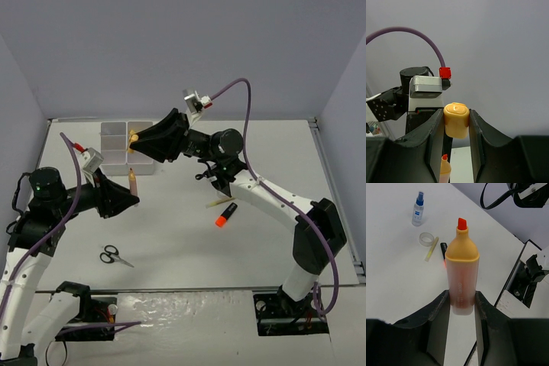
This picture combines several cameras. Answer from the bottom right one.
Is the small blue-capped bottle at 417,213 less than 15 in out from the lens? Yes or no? No
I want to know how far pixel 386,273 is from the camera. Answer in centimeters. Approximately 44.9 cm
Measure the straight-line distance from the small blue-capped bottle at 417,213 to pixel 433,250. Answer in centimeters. Approximately 13.3 cm
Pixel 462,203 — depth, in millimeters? Approximately 747 mm
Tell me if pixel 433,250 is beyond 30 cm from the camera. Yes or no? Yes
